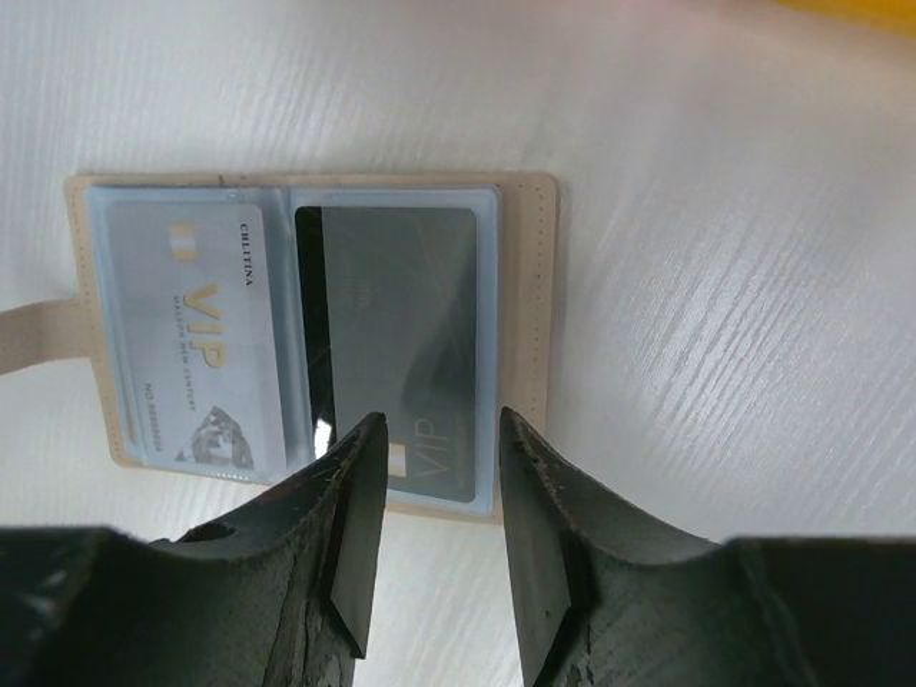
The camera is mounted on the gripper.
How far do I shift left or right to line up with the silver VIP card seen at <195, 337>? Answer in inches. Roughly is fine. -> Left 3 inches.
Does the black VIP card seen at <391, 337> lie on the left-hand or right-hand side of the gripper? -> Left.
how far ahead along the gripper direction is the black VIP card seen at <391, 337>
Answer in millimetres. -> 27 millimetres.
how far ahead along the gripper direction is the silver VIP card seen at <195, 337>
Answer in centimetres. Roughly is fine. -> 4 centimetres.
